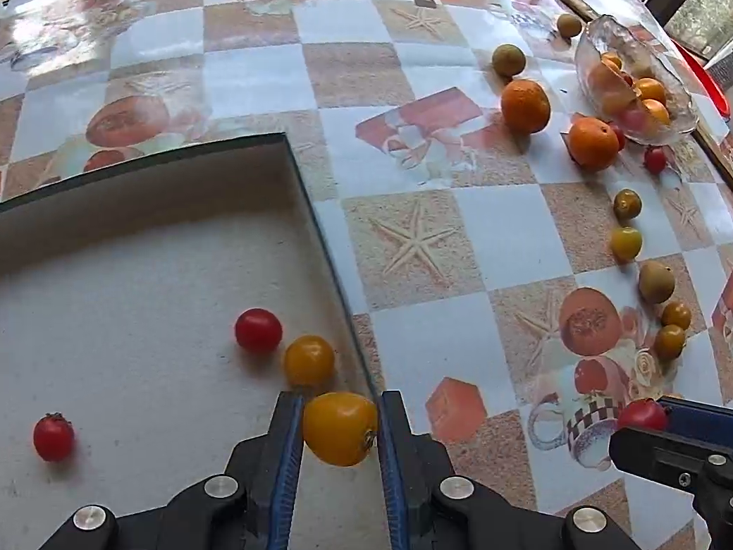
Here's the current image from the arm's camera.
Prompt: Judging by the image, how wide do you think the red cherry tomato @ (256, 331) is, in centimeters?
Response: ~2.0 centimeters.

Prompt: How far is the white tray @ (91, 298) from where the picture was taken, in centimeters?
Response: ~18.5 centimeters.

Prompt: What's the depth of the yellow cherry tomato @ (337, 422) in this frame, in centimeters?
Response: ~11.0 centimeters.

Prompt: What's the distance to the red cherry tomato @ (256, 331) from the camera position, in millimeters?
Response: ~178 millimeters.

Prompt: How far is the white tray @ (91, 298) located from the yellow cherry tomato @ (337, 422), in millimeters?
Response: ~144 millimeters.

